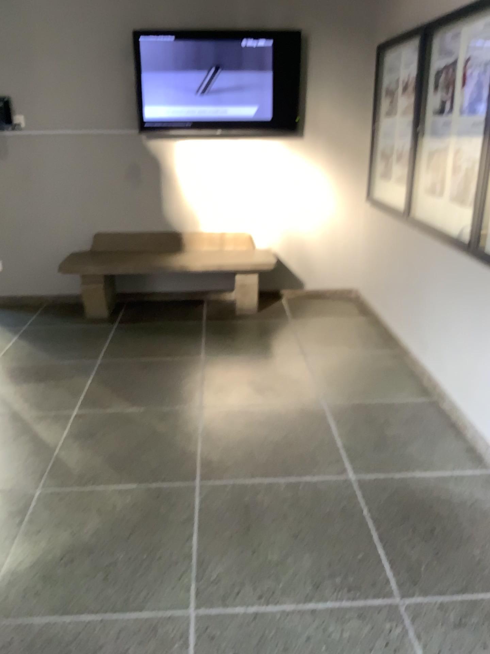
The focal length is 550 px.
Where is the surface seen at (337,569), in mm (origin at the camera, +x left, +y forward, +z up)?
(-326, 1970, -876)

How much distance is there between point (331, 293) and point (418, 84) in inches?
82.2

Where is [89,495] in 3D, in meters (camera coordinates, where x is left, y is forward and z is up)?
(0.67, 2.37, -0.73)

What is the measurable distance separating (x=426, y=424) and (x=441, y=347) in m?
0.46

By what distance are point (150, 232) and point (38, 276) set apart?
1040 millimetres

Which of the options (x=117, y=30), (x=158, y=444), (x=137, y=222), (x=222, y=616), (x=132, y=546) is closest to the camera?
(x=222, y=616)

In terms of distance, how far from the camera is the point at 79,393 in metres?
3.24

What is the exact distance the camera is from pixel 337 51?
4270 millimetres

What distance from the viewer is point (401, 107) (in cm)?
352

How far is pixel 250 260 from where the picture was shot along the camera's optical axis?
14.5ft

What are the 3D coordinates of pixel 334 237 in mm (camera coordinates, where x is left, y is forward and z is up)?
(-769, 4785, 761)

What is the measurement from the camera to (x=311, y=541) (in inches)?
82.8

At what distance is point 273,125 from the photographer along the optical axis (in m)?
4.36

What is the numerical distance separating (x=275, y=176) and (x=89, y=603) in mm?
3589

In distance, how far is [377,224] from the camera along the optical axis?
4.22 m

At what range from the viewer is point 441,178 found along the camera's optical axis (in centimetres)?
300

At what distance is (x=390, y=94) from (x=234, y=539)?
3079 millimetres

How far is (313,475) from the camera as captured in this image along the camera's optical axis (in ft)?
8.16

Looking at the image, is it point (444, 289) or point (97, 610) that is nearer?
point (97, 610)

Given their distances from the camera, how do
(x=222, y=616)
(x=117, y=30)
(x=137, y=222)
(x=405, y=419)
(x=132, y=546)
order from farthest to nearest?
(x=137, y=222), (x=117, y=30), (x=405, y=419), (x=132, y=546), (x=222, y=616)

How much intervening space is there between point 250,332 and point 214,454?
161 centimetres

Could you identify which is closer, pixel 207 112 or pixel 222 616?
pixel 222 616

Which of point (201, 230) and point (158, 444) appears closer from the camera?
point (158, 444)
